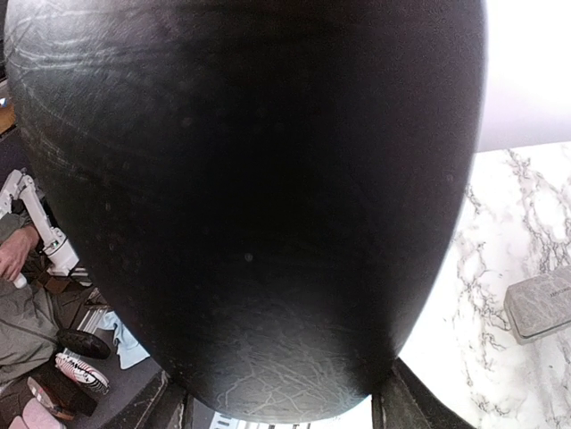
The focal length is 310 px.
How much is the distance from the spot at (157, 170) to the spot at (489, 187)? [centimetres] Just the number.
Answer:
57.0
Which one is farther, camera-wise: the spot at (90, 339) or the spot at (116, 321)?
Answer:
spot at (116, 321)
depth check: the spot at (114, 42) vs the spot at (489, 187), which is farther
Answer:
spot at (489, 187)
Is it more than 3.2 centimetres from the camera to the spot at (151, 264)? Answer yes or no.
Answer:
Yes
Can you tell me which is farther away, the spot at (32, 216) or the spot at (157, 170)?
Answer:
spot at (32, 216)
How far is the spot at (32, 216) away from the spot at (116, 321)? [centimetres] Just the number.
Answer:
50.5
